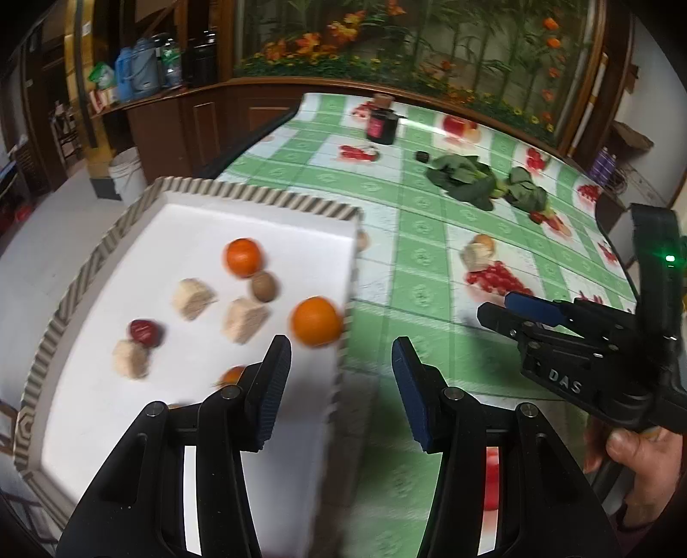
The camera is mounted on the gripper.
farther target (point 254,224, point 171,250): point 254,224
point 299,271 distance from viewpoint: 221 millimetres
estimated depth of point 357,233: 223 millimetres
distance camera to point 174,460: 54 millimetres
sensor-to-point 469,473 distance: 45 millimetres
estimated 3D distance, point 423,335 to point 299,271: 115 millimetres
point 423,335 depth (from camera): 201 millimetres
